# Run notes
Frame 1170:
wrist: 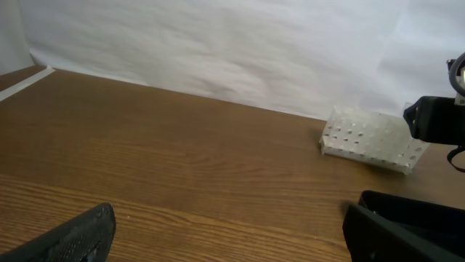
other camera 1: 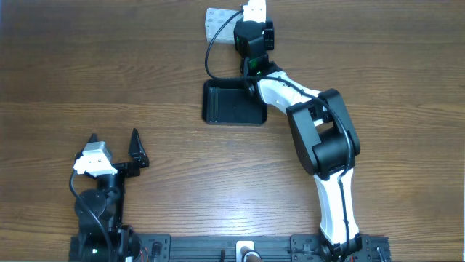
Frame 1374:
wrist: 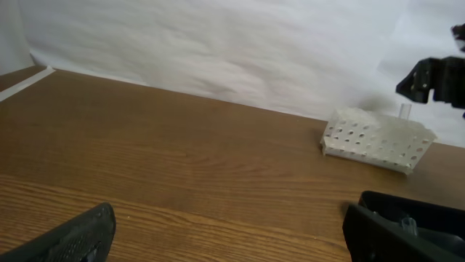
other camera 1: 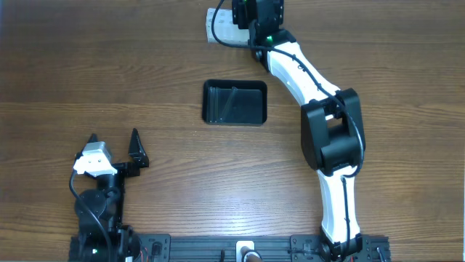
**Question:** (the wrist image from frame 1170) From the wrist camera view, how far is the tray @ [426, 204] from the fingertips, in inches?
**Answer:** 14.9

